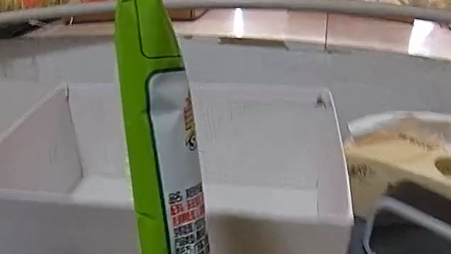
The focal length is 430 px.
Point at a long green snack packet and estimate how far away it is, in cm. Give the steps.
Location: (164, 159)
Edges: (134, 207), (203, 199)
Size in pixels = √((203 − 134)² + (207 − 199)²) = 69 px
True size ≈ 1.5 cm
Distance from the camera = focal length × true size ÷ size in pixels = 430 × 1.5 ÷ 69 = 9.3 cm
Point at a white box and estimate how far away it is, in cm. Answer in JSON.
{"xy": [46, 197], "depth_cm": 28.4}
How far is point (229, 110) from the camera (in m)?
0.444
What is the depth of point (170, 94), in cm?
8.7
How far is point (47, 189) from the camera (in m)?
0.439
